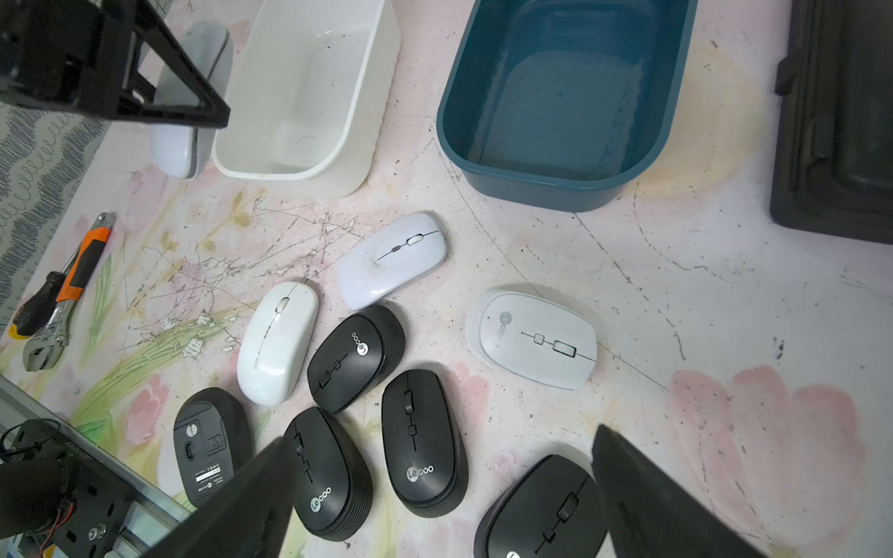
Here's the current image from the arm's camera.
<question>if the hand moves 0.12 metres straight ahead, does it still fall short of the black oval plastic mice</question>
<answer>Nope</answer>
<question>Tell me the sideways offset of the black oval plastic mice relative to the end effector.</question>
<answer>Left 0.014 metres</answer>
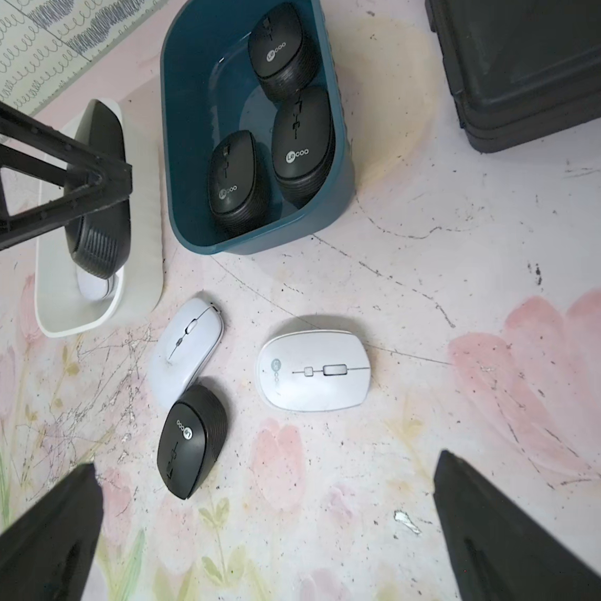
<question>if the hand moves 0.1 metres straight ahead, does it still fall short of the white tub at pixel (143, 276)</question>
<answer>Yep</answer>
<question>Tell me the sideways offset of the black case at pixel (583, 53) relative to the end effector.</question>
<answer>Right 0.155 metres</answer>
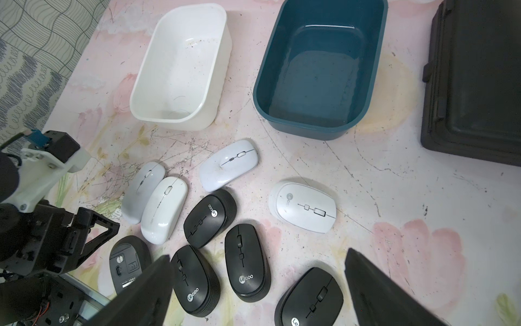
<question>if the hand moves 0.09 metres straight ahead, does it still fall short of the logo at pixel (289, 197)</question>
<answer>Yep</answer>
<question>Tell me the sideways offset of the logo at pixel (289, 197) relative to the end effector.</question>
<answer>Right 0.045 metres</answer>
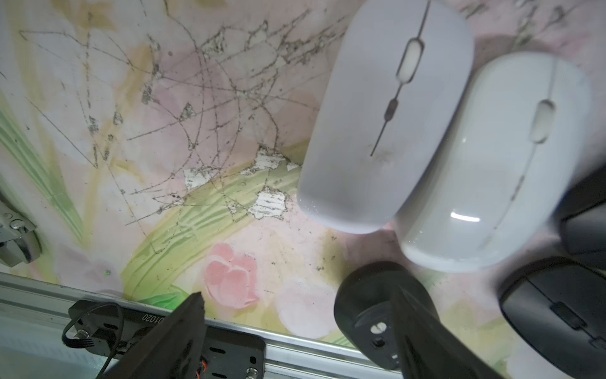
<question>if the hand moves 0.04 metres straight ahead, does it still fall short of the overturned black mouse at pixel (370, 315)</question>
<answer>Nope</answer>
<question>Tell me the sideways offset of the overturned black mouse at pixel (370, 315) relative to the end effector.</question>
<answer>Right 0.042 metres</answer>
